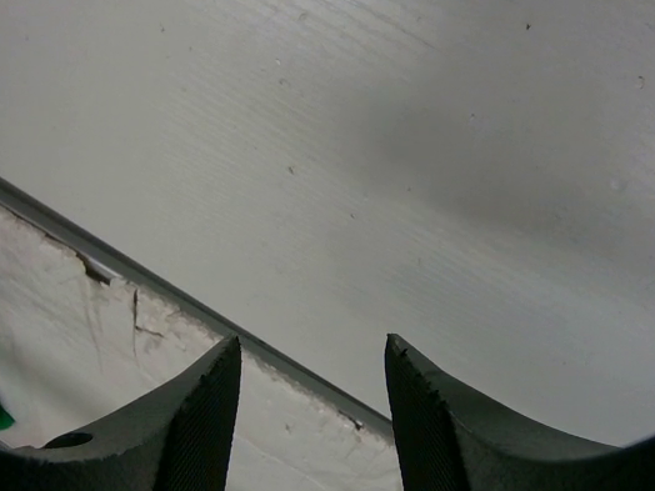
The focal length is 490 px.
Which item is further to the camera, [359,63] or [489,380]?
[489,380]

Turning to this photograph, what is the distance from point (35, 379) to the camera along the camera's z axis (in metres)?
0.48

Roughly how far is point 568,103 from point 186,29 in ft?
0.46

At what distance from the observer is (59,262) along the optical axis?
1.014ft

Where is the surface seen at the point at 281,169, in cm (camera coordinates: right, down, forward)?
(-1.9, -3.2, 20.9)

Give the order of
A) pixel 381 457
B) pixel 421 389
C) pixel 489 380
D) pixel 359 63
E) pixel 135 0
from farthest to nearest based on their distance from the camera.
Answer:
pixel 381 457 > pixel 489 380 > pixel 135 0 > pixel 359 63 > pixel 421 389

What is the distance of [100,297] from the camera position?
31.5 cm

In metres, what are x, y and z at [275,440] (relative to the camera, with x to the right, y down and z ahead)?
(-0.035, 0.130, 0.320)

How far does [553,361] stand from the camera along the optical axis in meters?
0.20

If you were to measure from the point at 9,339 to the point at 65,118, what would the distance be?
302 mm

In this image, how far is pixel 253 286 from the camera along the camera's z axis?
25.8 cm

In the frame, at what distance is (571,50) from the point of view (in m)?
0.14

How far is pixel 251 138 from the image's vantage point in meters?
0.21

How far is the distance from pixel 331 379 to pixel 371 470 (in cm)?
6.8

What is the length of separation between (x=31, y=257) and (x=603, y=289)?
33.1cm

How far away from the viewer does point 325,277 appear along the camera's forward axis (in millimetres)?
232

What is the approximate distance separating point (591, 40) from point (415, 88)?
5.2 cm

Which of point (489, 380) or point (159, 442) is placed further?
point (489, 380)

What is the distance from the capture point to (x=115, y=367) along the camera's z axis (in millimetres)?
372

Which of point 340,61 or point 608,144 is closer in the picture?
point 608,144

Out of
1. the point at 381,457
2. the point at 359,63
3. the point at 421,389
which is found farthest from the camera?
the point at 381,457

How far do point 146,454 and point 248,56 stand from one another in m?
0.16

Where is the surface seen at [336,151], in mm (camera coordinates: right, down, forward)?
(4, -36, 193)
